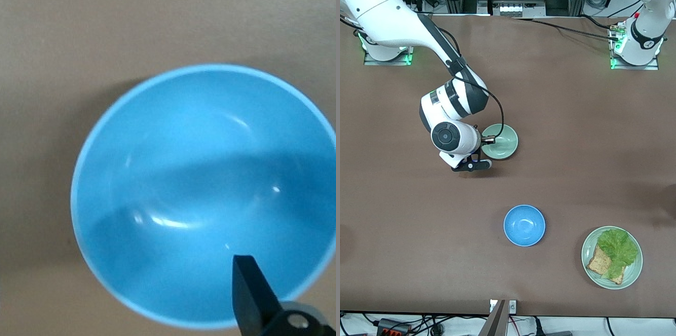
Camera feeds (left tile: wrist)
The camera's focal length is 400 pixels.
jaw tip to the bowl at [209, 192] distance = 3.4 inches
